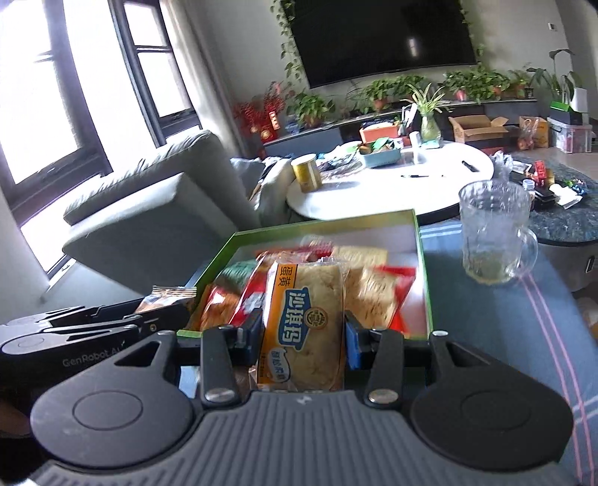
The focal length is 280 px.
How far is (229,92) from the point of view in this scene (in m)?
2.198

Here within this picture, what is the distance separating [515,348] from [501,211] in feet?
0.438

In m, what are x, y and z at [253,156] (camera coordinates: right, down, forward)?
(-0.435, -0.827, 2.367)

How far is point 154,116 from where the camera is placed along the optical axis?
156.3 centimetres

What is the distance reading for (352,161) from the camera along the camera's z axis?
1.021 metres

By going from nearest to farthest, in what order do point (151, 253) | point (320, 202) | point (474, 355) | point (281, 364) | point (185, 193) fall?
1. point (474, 355)
2. point (281, 364)
3. point (185, 193)
4. point (151, 253)
5. point (320, 202)

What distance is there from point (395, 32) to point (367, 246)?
2373 mm

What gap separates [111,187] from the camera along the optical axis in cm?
56.8

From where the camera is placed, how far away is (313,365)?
0.368ft

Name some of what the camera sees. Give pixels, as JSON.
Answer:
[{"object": "green-rimmed box", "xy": [416, 240]}]

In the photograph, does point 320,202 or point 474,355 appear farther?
point 320,202

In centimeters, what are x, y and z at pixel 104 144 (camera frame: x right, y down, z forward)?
(-112.0, -59.4, 119.7)

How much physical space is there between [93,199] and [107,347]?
2.254ft

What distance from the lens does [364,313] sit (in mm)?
240

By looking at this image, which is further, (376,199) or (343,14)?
(343,14)

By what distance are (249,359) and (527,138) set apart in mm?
2636

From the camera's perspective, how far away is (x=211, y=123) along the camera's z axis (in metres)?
2.057

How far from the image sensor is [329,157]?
1105 millimetres
